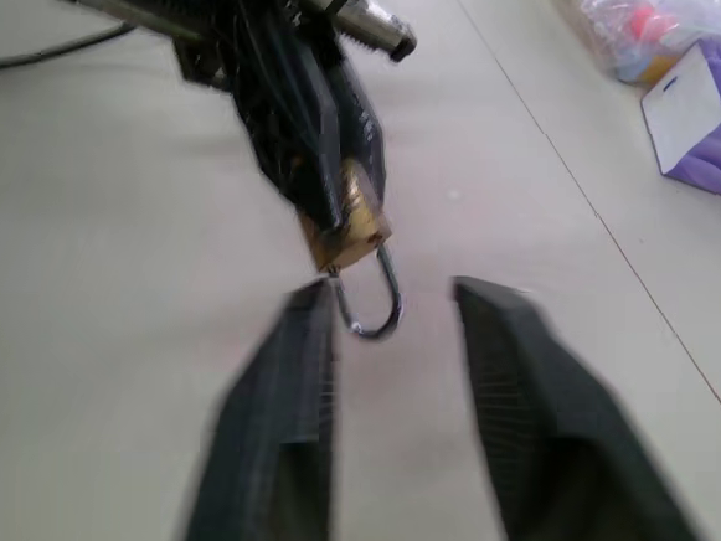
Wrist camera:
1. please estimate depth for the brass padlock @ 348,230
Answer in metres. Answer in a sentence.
In camera coordinates, the brass padlock @ 348,230 has a depth of 0.12 metres.
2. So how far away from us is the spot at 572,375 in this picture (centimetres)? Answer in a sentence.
The camera is separated from the spot at 572,375 by 7 centimetres.
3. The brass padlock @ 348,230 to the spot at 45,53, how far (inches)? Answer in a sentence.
The direct distance between the brass padlock @ 348,230 and the spot at 45,53 works out to 9 inches.
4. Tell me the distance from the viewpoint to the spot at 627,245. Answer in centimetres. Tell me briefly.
The depth of the spot at 627,245 is 30 centimetres.
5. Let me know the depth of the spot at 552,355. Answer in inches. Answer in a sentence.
The distance from the camera to the spot at 552,355 is 3 inches.
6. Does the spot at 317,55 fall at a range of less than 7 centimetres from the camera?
no
